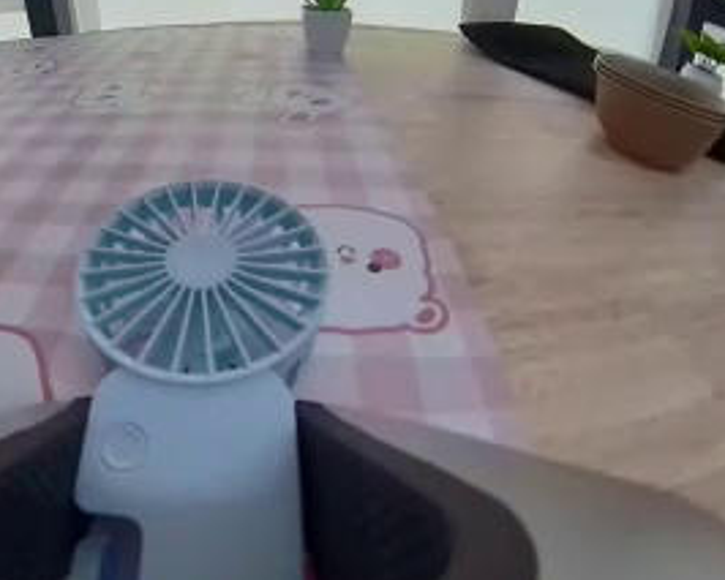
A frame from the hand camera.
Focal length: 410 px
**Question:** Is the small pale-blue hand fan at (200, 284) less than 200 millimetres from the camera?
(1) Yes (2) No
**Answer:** (1)

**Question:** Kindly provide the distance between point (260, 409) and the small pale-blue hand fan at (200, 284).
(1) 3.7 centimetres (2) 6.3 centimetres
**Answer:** (1)

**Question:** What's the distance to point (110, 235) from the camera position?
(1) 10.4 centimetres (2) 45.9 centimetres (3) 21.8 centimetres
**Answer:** (1)

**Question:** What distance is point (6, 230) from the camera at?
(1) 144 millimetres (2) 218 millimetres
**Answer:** (1)

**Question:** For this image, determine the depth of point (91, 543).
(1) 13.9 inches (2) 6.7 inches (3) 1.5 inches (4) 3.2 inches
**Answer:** (4)

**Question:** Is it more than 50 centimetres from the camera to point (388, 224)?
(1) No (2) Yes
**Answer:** (1)

